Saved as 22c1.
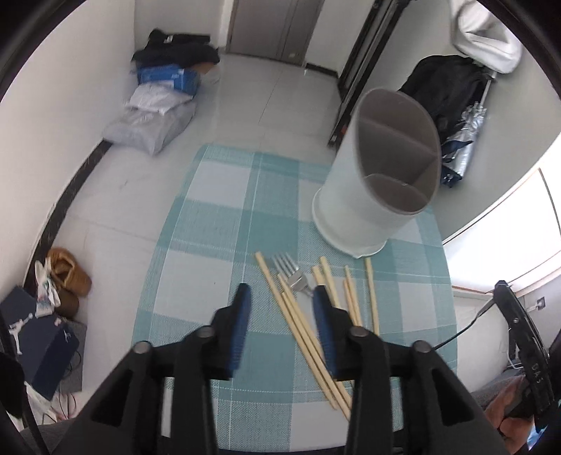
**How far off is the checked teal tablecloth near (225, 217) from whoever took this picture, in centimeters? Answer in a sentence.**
Seen from the camera, the checked teal tablecloth near (225, 217) lies at a depth of 24.8 centimeters.

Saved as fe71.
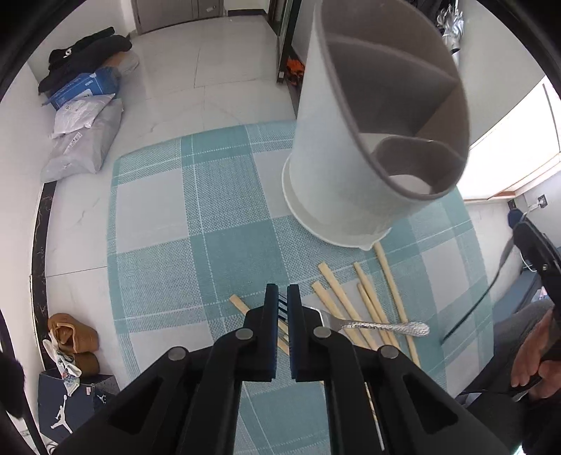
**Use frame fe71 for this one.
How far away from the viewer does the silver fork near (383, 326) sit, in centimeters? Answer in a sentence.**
Measured from the camera, the silver fork near (383, 326) is 16.7 centimeters away.

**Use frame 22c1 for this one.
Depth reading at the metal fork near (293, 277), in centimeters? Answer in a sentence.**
The metal fork near (293, 277) appears at a camera distance of 23.4 centimeters.

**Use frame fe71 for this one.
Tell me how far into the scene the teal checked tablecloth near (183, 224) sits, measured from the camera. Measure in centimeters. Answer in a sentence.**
The teal checked tablecloth near (183, 224) is at a depth of 17.2 centimeters.

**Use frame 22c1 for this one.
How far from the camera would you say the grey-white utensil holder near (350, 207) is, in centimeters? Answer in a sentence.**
The depth of the grey-white utensil holder near (350, 207) is 20.1 centimeters.

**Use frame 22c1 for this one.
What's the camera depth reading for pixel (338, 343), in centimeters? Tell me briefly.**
The camera's distance to pixel (338, 343) comes out to 7.3 centimeters.

